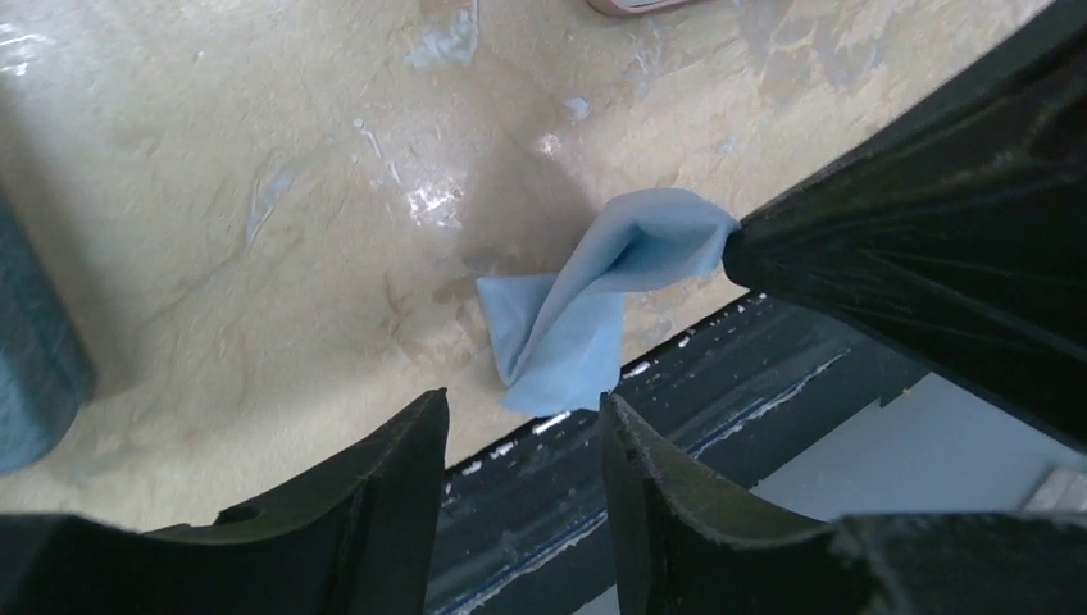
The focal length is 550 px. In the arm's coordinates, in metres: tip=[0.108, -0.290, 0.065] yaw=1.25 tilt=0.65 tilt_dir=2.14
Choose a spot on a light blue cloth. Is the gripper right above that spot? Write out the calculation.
Light blue cloth: pixel (650, 244)
Where the gripper would land: (458, 330)
Gap right in the image ≈ 0.034 m
Gap up in the image ≈ 0.042 m
Image right, in the arm's axes = (cos(yaw), sin(yaw)) = (cos(1.25), sin(1.25)) = (0.315, 0.949)
Image up, in the arm's axes = (-sin(yaw), cos(yaw)) = (-0.949, 0.315)
Move = gap right × image right + gap up × image up = 0.034 × (0.315, 0.949) + 0.042 × (-0.949, 0.315) = (-0.029, 0.045) m
Target = tip + move = (0.108, -0.290) + (-0.029, 0.045) = (0.079, -0.245) m
Distance to move = √((-0.029)² + 0.045²) = 0.054 m
Lined up (within 0.02 m)? 0.054 ≥ 0.02, so no
